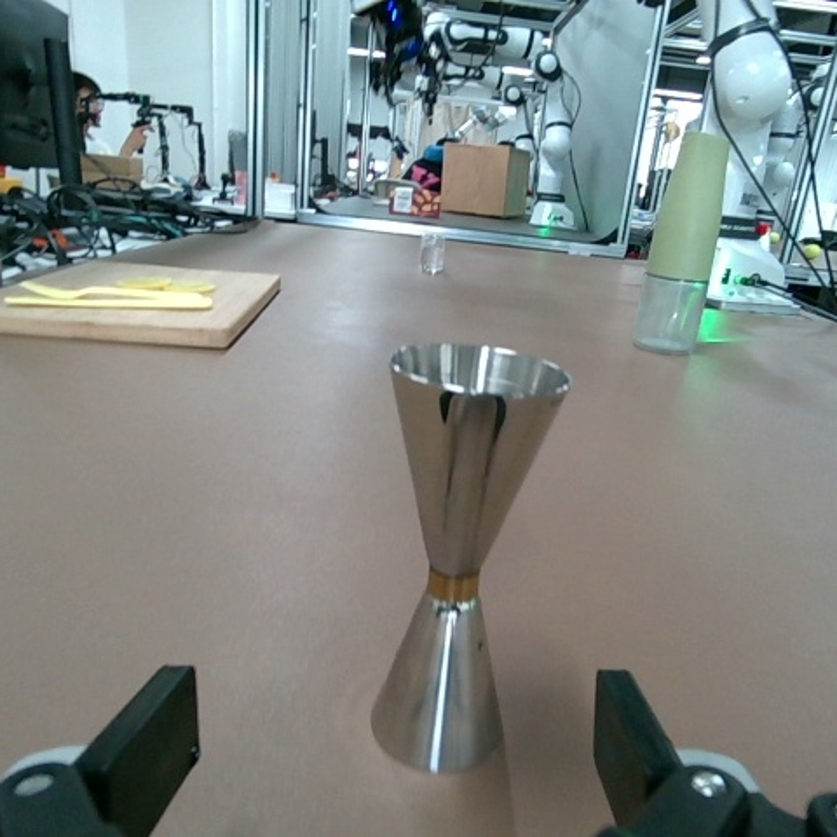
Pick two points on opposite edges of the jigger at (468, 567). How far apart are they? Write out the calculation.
Actual size ≈ 12.3 cm
Edges: (458, 769), (481, 346)
Size in the image = √((481 - 458)² + (769 - 346)²) = 424 px
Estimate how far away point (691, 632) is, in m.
0.27
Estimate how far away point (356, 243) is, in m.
1.59
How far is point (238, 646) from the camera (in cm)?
23.6
